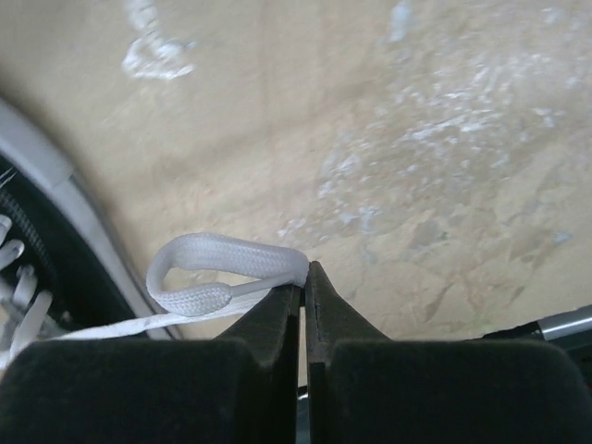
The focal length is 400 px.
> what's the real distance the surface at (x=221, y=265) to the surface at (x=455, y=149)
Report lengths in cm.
Approx. 13.5 centimeters
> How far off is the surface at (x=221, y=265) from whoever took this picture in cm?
Approx. 13.2 centimeters
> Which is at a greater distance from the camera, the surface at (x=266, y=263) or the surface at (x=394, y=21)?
The surface at (x=394, y=21)
